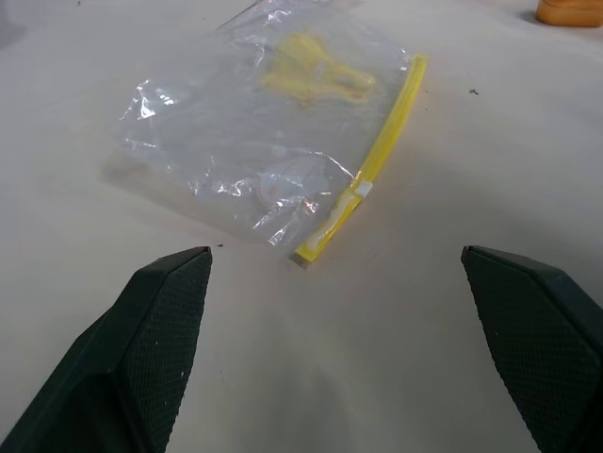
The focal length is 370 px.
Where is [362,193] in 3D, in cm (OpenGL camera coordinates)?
(3.3, 2.0, -20.5)

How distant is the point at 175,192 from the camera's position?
0.671 feet

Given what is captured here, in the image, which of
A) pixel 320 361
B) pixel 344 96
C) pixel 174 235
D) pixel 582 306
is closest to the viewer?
pixel 582 306

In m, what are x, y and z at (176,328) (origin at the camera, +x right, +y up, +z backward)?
(-0.026, -0.020, -0.075)

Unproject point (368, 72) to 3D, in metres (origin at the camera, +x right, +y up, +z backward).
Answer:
(0.052, 0.124, -0.291)

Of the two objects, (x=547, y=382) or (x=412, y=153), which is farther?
(x=412, y=153)

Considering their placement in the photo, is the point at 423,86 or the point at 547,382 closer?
the point at 547,382

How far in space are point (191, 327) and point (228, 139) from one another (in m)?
0.166

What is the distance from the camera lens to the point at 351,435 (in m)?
0.130

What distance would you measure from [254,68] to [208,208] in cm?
14.1

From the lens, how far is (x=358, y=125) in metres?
0.246

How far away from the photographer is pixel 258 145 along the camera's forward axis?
0.228 m

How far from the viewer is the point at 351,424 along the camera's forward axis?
5.23 inches

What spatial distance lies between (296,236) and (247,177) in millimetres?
49

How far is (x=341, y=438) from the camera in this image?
13.0 centimetres

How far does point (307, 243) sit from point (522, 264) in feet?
0.365

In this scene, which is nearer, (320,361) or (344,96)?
(320,361)

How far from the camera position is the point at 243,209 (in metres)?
0.198

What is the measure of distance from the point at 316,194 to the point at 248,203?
37 millimetres

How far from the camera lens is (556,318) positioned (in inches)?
2.56

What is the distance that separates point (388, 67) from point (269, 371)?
255 mm

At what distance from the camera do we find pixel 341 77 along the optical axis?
0.284 meters

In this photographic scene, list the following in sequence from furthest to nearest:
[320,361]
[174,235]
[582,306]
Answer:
[174,235] → [320,361] → [582,306]
